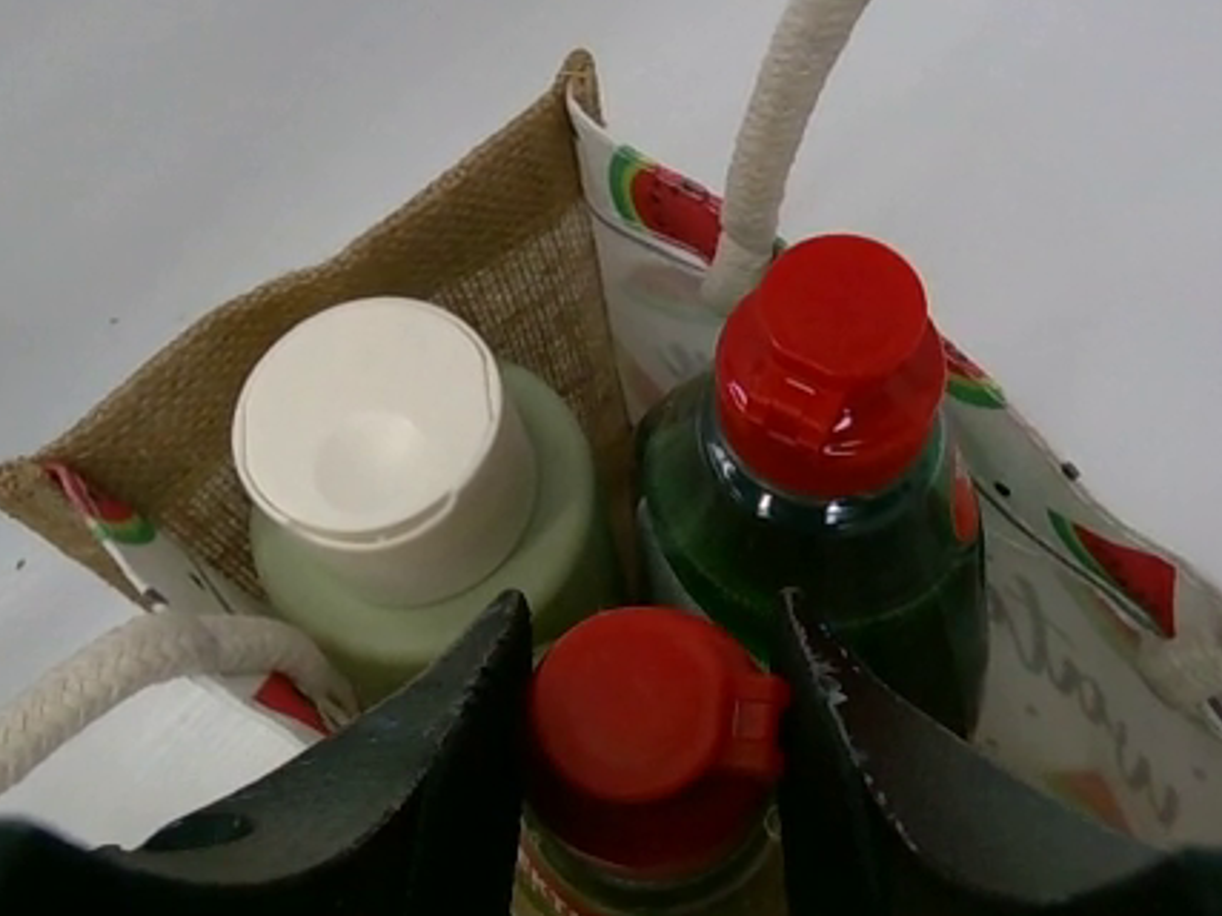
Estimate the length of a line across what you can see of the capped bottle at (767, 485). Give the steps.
Real size ≈ 5.3 cm
Edges: (639, 485), (971, 485)
Size in pixels = 971 - 639 = 332 px
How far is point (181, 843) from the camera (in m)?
0.072
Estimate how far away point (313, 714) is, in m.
0.188
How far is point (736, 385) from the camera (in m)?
0.143
